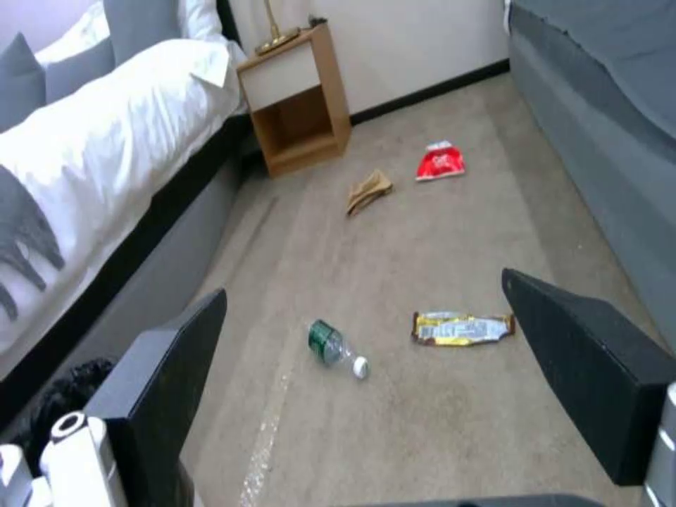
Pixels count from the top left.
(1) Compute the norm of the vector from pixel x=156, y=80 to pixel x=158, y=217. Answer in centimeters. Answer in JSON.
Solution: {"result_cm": 37.7}
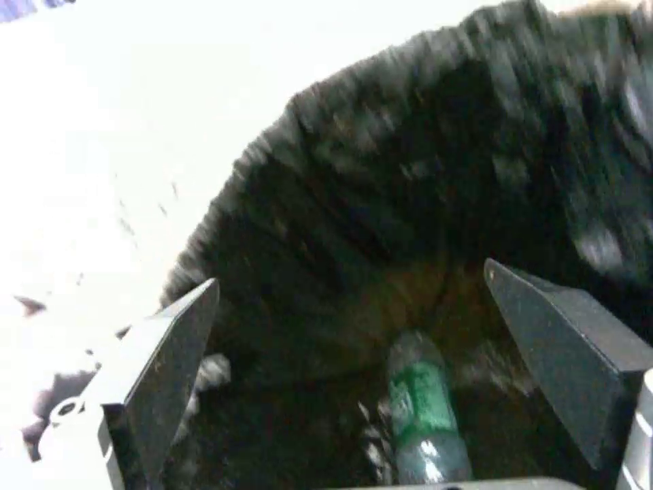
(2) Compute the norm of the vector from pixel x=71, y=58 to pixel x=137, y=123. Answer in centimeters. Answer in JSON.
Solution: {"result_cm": 8.1}
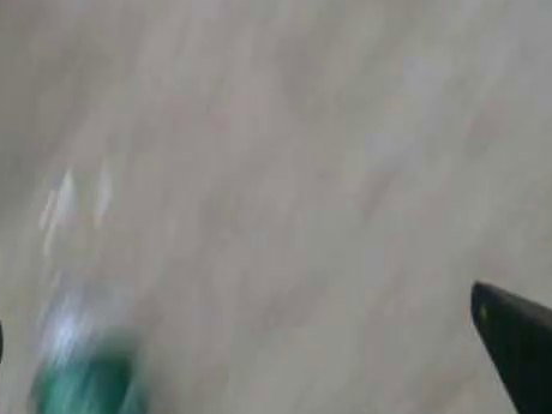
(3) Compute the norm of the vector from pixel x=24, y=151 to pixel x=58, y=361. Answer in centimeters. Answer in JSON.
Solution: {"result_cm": 14.5}
